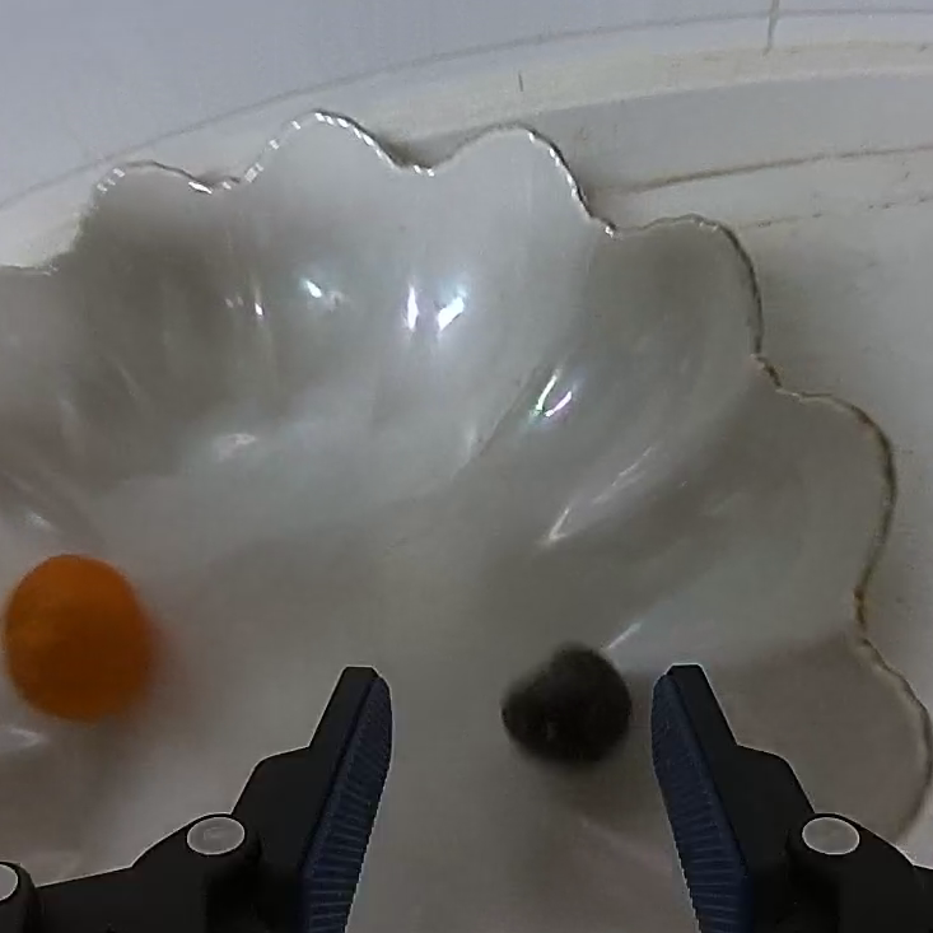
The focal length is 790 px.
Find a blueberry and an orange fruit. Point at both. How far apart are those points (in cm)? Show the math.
Blueberry: at (569, 712), depth ≈ 17.1 cm
Orange fruit: at (74, 625), depth ≈ 17.2 cm
Gap in the image plane ≈ 12.4 cm
Depth gap = 17.2 - 17.1 = 0.1 cm
Total distance = sqrt(gap in the image plane^2 + depth gap^2) = sqrt(12.4^2 + 0.1^2) = 12.4 cm
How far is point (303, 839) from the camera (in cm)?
7.7
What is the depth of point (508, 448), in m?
0.217
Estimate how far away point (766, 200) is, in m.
0.279
